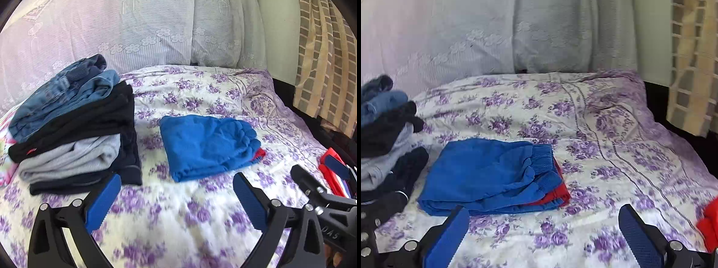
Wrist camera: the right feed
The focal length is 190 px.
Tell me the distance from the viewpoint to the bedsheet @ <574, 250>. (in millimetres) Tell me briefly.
In this image, the depth of the bedsheet @ <574, 250> is roughly 192 millimetres.
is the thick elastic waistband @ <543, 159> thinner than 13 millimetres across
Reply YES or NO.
NO
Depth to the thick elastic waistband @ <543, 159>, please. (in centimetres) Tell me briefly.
The z-distance from the camera to the thick elastic waistband @ <543, 159> is 26.8 centimetres.
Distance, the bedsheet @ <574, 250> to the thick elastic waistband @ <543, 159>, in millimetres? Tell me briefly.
Between the bedsheet @ <574, 250> and the thick elastic waistband @ <543, 159>, the distance is 132 millimetres.
